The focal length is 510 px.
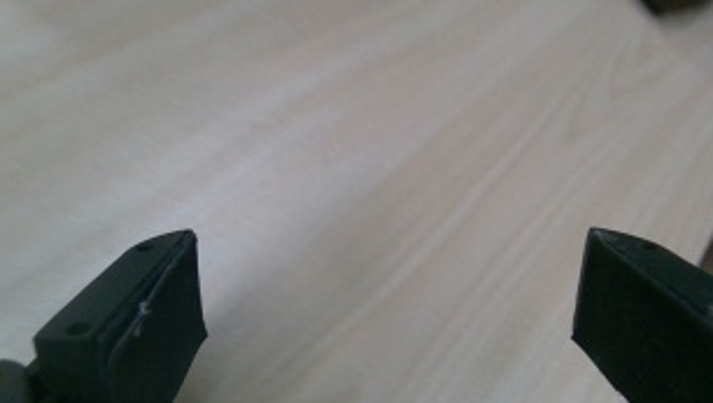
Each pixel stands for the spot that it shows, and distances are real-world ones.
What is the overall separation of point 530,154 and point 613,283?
0.386 feet

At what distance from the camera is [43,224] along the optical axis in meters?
0.12

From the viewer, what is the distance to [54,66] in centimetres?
14.2

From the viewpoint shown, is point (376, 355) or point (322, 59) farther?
point (322, 59)

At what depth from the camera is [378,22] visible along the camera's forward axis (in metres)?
0.20

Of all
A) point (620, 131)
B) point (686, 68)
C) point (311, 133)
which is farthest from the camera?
point (686, 68)

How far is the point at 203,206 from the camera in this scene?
14.0 cm

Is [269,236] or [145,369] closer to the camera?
[145,369]

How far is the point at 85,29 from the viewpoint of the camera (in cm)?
15.0

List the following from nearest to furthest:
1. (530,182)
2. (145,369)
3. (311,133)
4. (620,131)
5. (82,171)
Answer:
(145,369), (82,171), (311,133), (530,182), (620,131)

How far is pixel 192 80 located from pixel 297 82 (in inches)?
1.34

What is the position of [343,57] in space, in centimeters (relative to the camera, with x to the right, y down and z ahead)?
(-0.5, -5.1, 18.3)

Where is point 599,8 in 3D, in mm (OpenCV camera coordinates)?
(121, -96, 260)

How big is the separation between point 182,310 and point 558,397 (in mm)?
123

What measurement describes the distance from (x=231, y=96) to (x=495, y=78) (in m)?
0.11

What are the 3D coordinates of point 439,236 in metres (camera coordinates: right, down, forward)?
(0.027, 0.011, 0.165)

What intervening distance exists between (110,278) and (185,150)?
0.08m

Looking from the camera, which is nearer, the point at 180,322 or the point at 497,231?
the point at 180,322

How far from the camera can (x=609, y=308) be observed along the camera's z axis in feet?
0.28

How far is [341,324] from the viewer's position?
0.460 ft

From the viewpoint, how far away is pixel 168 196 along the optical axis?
0.14 meters

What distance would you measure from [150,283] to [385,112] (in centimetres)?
11.9

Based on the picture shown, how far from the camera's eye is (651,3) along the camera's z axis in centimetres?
27.3
